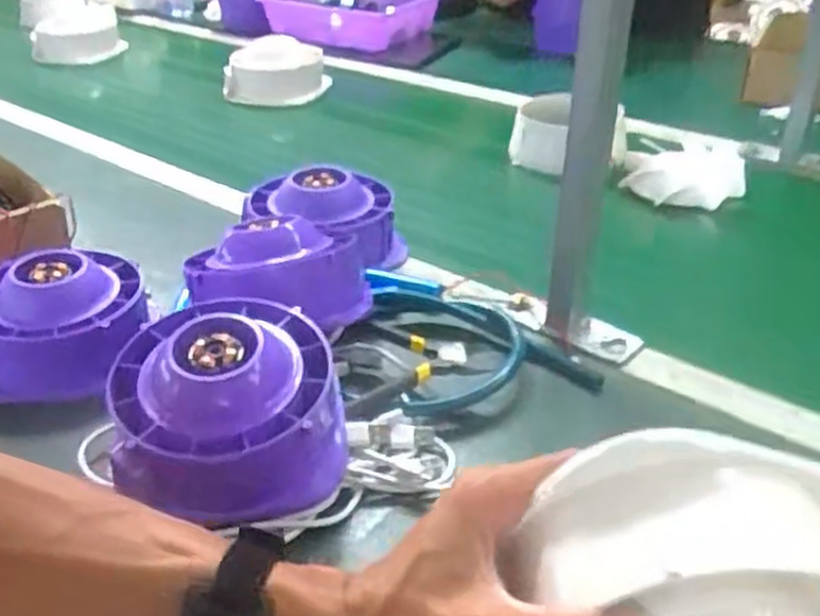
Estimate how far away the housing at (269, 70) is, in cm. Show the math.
Edge pixels: (223, 77), (328, 78)
Actual span ~ 15.6 cm
Span in pixels = sqrt((328 - 223)**2 + (78 - 77)**2) = 105 px
Focal length ~ 820 px
Depth = focal length * actual span / span in pixels = 820 * 15.6 / 105 = 121.8 cm
